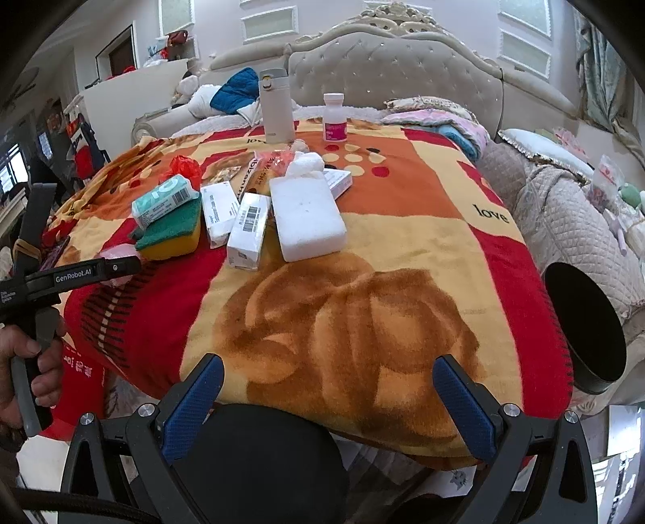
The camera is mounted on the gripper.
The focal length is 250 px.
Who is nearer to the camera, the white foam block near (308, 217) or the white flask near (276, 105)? the white foam block
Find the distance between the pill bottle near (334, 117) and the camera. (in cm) 41.0 cm
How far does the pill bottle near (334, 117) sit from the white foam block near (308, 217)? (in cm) 34.3 cm
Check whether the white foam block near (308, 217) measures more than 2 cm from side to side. yes
